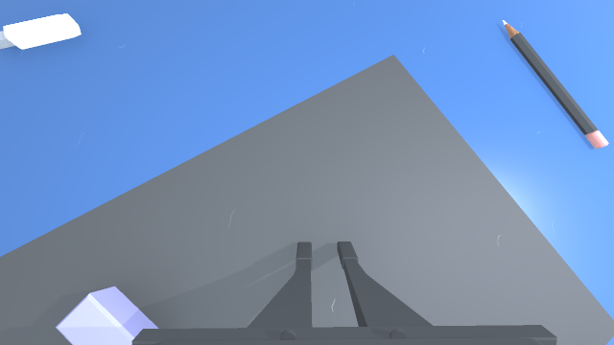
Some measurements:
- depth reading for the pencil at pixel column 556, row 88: 21.3 cm
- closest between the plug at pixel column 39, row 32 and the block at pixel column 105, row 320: the block
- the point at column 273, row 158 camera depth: 17.7 cm
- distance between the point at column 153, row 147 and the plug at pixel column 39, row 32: 12.2 cm
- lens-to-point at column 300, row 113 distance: 18.9 cm
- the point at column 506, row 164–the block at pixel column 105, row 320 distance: 28.8 cm
